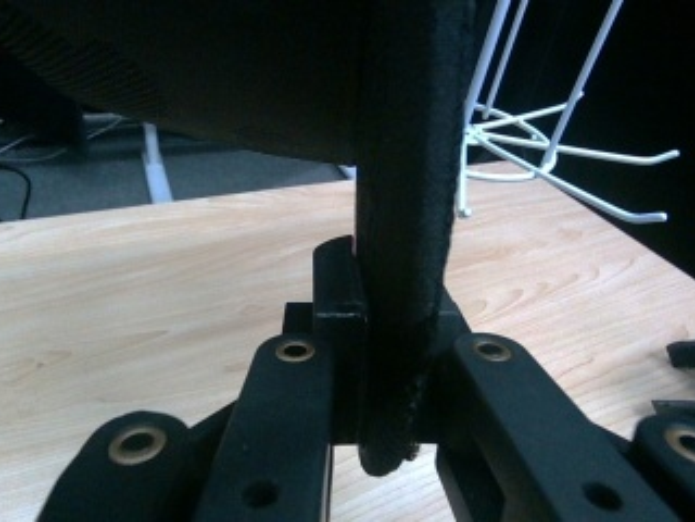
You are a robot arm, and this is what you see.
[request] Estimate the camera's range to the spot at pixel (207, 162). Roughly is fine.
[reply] 179 centimeters or so.
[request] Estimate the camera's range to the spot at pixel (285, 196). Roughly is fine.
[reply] 57 centimeters or so.
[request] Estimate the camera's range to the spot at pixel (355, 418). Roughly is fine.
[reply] 8 centimeters or so.
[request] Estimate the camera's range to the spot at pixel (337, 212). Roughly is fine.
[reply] 56 centimeters or so.
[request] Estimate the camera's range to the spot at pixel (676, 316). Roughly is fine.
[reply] 50 centimeters or so.
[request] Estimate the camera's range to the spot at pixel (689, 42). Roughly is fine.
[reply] 91 centimeters or so.
